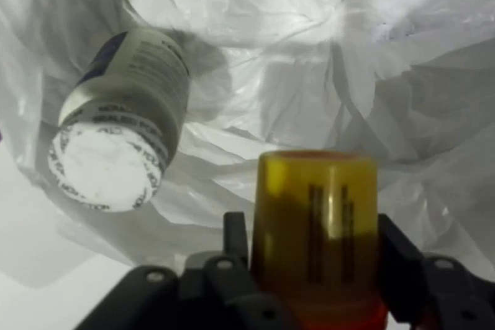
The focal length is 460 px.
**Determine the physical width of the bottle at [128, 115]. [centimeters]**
4.3

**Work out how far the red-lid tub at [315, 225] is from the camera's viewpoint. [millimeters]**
145

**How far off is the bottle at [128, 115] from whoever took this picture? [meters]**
0.153

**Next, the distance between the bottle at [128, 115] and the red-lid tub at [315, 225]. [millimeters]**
72

